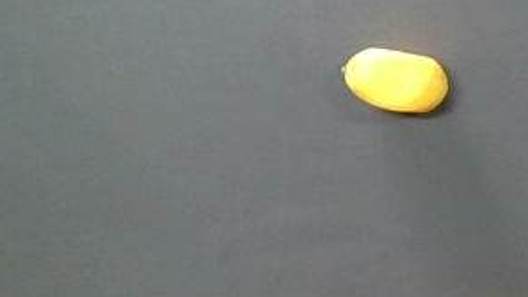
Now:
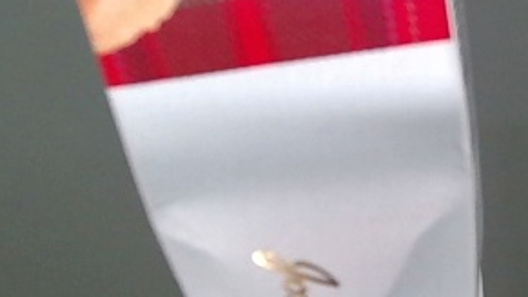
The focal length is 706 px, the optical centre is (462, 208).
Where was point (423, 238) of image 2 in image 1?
moved
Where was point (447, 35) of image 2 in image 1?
moved
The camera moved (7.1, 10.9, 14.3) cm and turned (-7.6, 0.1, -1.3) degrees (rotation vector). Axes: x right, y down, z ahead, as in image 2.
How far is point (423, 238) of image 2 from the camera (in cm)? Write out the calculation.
Match in image 1: it moved, so can't triangulate
Depth ≈ 8.0 cm
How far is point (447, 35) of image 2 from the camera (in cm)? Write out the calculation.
Match in image 1: it moved, so can't triangulate
Depth ≈ 7.5 cm
